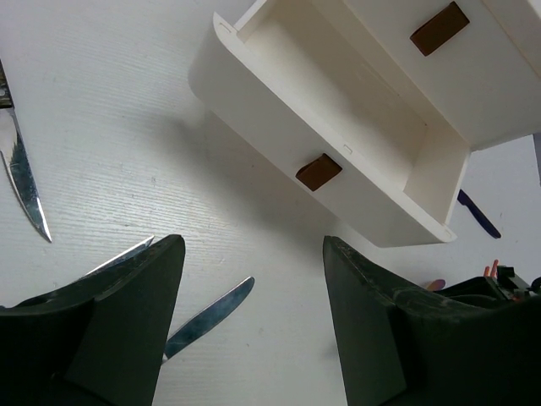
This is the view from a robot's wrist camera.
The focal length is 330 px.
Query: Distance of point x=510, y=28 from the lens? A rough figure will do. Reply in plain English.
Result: Relative to the camera, point x=510, y=28 sits at a depth of 234 mm.
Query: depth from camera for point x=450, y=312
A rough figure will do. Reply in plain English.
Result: The camera sees point x=450, y=312 at a depth of 65 mm.
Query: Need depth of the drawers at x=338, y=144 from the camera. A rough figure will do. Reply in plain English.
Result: Measured from the camera, the drawers at x=338, y=144 is 252 mm away.
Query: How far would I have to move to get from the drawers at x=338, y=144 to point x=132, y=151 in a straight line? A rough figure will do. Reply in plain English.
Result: The distance separating the drawers at x=338, y=144 and point x=132, y=151 is roughly 200 mm.
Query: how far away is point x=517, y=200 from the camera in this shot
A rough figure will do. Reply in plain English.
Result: Measured from the camera, point x=517, y=200 is 642 mm away.
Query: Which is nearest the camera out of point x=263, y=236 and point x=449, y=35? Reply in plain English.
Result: The nearer to the camera, of point x=263, y=236 and point x=449, y=35, is point x=449, y=35.
